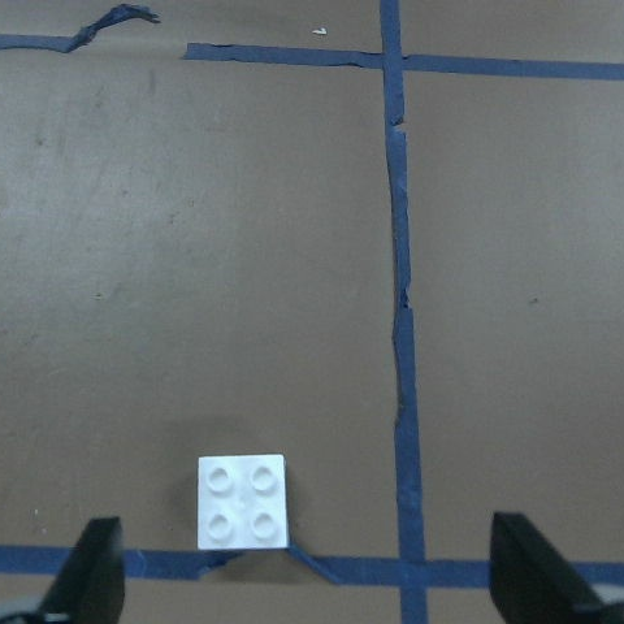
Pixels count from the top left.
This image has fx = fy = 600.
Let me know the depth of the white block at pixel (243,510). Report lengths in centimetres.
Depth: 21.5 cm.

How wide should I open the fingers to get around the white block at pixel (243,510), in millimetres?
I'd say 31 mm.

